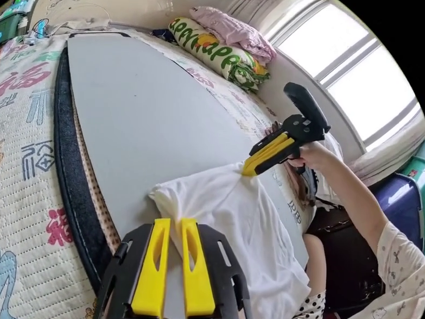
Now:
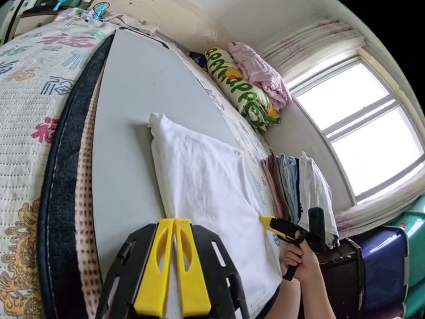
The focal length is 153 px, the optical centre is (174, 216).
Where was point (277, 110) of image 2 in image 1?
[263, 66]
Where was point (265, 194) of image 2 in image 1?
[280, 173]
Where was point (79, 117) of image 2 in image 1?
[85, 198]
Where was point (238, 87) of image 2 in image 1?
[217, 53]
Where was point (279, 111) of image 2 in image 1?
[265, 66]
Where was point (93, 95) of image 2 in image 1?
[82, 156]
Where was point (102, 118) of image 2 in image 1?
[108, 186]
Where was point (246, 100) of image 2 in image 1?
[229, 65]
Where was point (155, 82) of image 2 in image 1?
[137, 94]
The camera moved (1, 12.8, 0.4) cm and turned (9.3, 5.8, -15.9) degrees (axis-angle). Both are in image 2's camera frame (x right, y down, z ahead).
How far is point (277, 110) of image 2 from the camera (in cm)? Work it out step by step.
Match in image 1: (263, 66)
Lens distortion: too large to triangulate
Estimated depth ≈ 125.0 cm
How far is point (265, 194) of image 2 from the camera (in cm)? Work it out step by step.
Match in image 1: (280, 173)
Lens distortion: too large to triangulate
Estimated depth ≈ 63.9 cm
